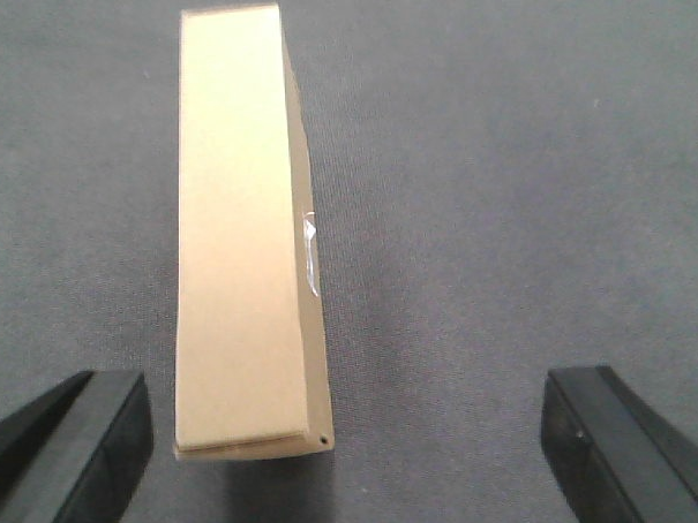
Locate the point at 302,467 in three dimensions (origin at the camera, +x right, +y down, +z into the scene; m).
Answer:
(-0.028, 0.126, 0.358)

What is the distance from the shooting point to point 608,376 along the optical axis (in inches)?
4.08

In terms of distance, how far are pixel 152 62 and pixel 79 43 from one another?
2.60 inches

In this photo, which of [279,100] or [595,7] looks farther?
[595,7]

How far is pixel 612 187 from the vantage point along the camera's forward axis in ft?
1.44

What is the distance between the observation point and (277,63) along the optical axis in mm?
292

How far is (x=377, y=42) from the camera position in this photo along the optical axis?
1.583 ft

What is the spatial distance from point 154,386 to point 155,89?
23.8 centimetres

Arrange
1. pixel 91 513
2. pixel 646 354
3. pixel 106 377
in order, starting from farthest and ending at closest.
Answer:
1. pixel 646 354
2. pixel 106 377
3. pixel 91 513

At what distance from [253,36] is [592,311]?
0.29m

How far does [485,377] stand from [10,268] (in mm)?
335

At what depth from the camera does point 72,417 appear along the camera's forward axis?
0.10 m

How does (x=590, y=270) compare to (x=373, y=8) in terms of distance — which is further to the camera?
(x=373, y=8)

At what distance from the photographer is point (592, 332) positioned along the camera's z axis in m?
0.40

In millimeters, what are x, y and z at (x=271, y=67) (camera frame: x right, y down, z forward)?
(-40, -100, 291)

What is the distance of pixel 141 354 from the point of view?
385 mm

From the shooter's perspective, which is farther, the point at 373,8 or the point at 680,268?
the point at 373,8

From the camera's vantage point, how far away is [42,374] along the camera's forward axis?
1.242ft

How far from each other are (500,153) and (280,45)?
217mm

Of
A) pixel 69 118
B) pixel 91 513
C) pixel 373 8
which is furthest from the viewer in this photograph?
pixel 373 8

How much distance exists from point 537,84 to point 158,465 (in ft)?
1.31

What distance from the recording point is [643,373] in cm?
39.1

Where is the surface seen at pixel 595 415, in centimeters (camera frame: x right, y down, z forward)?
(3.9, 2.5, 9.4)
